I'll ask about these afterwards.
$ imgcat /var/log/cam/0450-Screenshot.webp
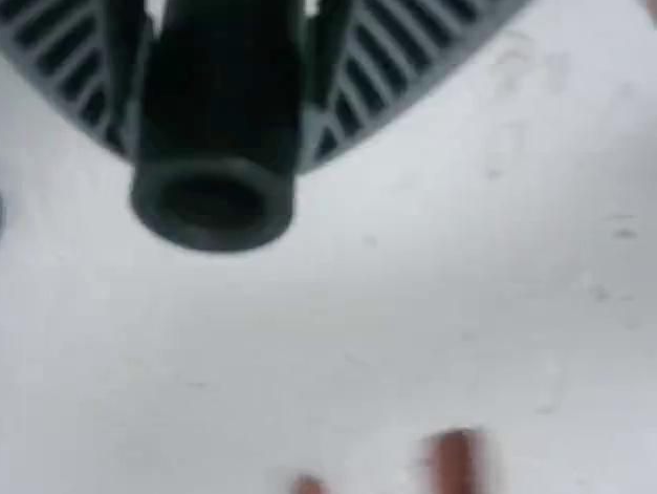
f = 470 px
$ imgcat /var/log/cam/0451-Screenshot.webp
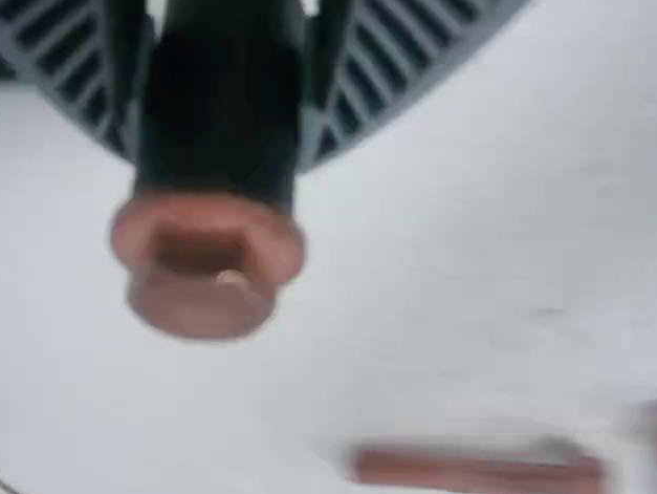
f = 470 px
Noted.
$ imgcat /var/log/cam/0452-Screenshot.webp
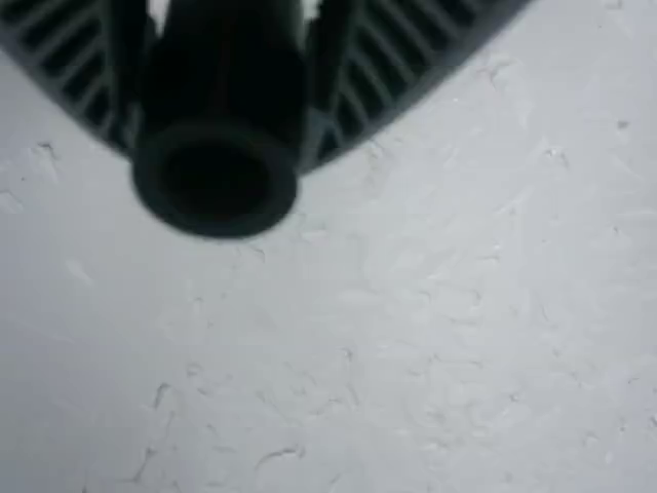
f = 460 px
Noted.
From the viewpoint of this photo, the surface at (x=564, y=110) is 8 inches away.
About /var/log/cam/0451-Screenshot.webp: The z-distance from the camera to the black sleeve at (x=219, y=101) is 4 inches.
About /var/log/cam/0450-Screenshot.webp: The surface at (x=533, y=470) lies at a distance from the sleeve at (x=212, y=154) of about 8 inches.
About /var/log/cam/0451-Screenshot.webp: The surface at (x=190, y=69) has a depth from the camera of 4 inches.
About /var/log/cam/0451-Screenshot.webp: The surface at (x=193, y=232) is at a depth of 4 inches.
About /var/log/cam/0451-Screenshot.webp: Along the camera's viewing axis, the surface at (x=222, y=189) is 4 inches out.
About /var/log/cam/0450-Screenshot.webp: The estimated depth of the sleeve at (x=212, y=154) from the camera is 3 inches.
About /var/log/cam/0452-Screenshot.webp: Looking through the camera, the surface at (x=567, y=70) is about 8 inches away.
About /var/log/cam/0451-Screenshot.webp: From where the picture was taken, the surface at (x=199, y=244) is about 4 inches away.
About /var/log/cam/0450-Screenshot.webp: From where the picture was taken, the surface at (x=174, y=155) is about 3 inches away.
